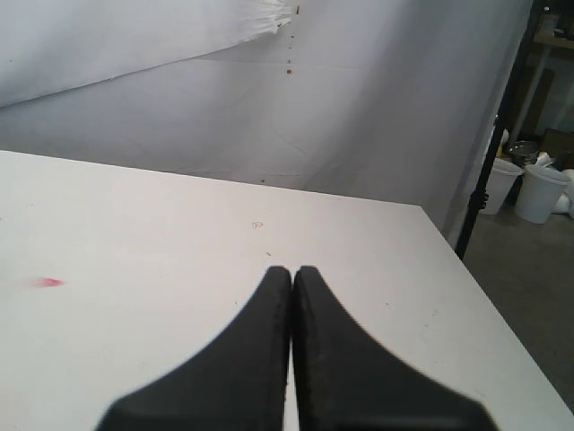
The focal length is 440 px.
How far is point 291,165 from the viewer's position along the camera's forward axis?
100.7 centimetres

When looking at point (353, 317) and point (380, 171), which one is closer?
point (353, 317)

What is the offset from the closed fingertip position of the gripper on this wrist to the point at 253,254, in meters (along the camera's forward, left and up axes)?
(0.406, 0.041, -0.034)

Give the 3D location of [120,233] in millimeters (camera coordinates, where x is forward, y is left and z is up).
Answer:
(516, 192, -42)

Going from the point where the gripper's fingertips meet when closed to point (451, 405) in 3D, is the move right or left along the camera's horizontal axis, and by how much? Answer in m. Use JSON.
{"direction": "right", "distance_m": 0.019}

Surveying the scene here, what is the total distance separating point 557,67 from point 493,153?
2602 mm

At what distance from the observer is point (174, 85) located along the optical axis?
0.90 m

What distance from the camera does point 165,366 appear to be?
0.36 m

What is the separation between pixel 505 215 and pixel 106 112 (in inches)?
89.60

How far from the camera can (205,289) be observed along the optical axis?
1.486ft

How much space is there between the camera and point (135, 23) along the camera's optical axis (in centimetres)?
84.0

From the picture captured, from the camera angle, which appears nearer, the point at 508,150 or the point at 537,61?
the point at 508,150

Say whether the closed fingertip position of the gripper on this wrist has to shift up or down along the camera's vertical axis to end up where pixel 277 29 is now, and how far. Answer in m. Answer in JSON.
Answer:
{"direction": "up", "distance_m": 0.353}

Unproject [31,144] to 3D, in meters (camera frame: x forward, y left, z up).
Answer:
(0.933, 0.532, 0.113)

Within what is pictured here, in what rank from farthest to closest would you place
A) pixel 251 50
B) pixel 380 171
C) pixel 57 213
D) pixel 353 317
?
pixel 380 171
pixel 251 50
pixel 57 213
pixel 353 317

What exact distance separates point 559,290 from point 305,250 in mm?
1740

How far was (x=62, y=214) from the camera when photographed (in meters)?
0.53

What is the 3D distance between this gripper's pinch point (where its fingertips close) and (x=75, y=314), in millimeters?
336

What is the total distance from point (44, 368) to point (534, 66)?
3397 millimetres

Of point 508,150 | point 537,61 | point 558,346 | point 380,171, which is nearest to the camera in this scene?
point 380,171

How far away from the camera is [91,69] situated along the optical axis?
2.851 ft

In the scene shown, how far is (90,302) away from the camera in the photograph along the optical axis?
0.41 metres

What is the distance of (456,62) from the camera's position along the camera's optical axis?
0.93 metres

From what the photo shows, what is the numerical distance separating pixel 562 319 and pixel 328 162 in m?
1.26

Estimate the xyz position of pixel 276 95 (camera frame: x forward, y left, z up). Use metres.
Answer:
(0.933, 0.020, 0.216)

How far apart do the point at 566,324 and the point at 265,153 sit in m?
1.38
